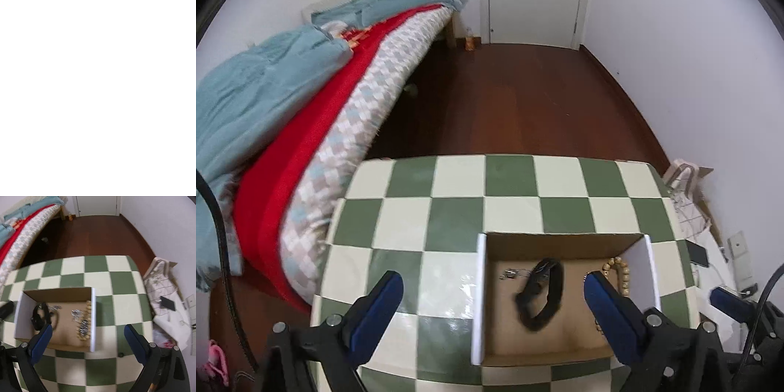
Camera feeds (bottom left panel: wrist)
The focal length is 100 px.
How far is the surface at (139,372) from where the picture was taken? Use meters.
About 0.167 meters from the camera.
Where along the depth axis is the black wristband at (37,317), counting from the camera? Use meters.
Approximately 0.202 meters.
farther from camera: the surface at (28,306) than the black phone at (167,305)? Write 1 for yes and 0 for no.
0
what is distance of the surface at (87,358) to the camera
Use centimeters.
I'd estimate 18.7 centimeters.
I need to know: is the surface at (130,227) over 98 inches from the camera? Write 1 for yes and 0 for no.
0
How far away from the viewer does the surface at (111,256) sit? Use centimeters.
It's about 32.2 centimeters away.
